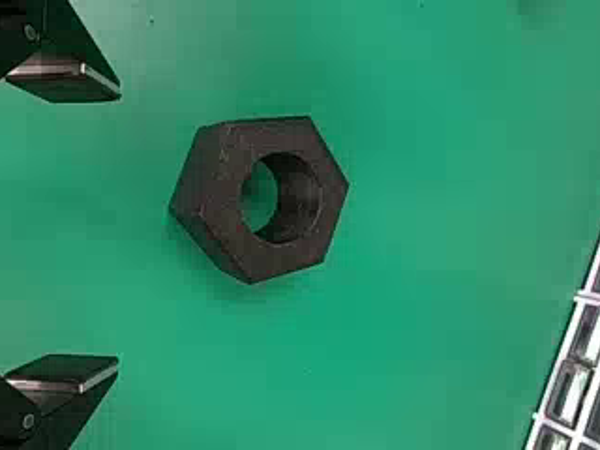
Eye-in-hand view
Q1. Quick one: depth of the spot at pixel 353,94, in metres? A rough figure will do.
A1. About 0.30 metres.

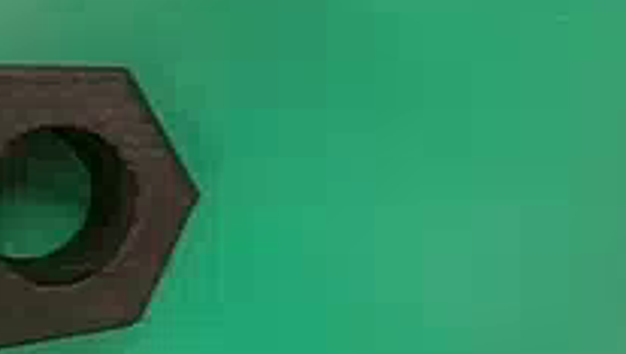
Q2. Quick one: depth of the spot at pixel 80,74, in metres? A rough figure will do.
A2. About 0.19 metres.

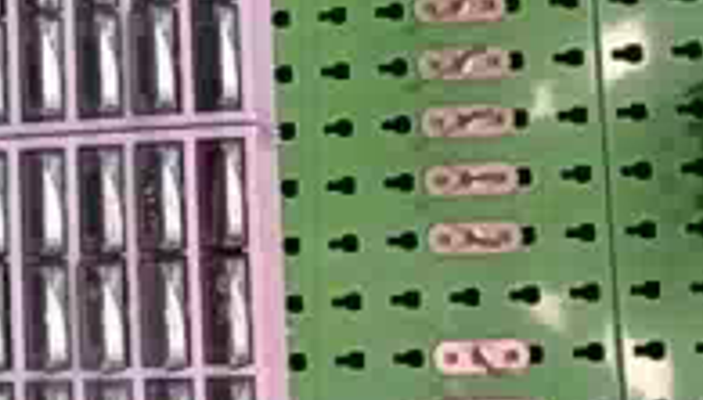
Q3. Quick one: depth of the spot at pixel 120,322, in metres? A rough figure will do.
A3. About 0.52 metres.

